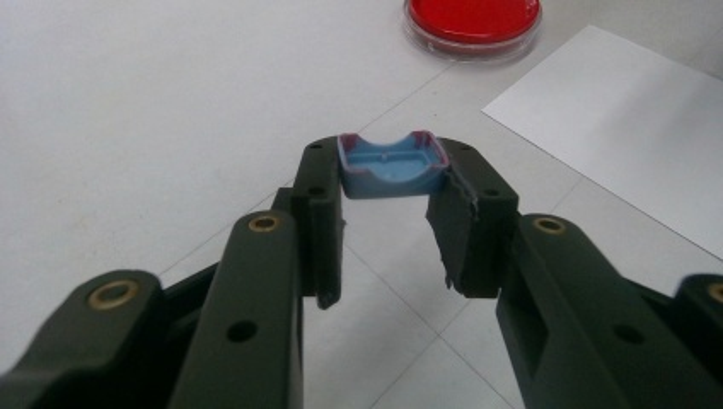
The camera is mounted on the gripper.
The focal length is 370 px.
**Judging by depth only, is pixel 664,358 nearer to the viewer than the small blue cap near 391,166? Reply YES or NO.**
YES.

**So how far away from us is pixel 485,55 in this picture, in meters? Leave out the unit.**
0.208

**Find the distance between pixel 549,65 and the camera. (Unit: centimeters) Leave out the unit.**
20.6

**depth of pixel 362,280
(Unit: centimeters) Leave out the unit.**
14.4

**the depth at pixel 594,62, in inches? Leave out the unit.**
8.1

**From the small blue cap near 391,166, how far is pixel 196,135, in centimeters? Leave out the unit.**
14.2

